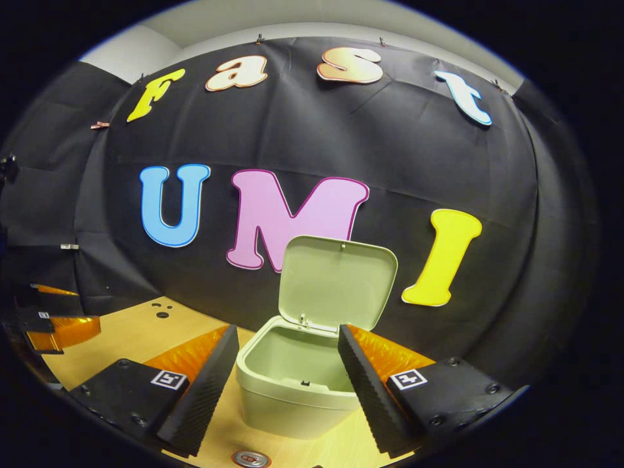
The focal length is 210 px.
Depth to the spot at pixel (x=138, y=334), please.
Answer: Depth: 41.4 centimeters.
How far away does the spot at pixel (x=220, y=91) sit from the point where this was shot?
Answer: About 46.1 centimeters from the camera.
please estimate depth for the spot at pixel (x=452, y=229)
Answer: It's roughly 42.8 centimeters from the lens.
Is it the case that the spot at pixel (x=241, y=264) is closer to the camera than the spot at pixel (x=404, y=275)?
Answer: Nope.
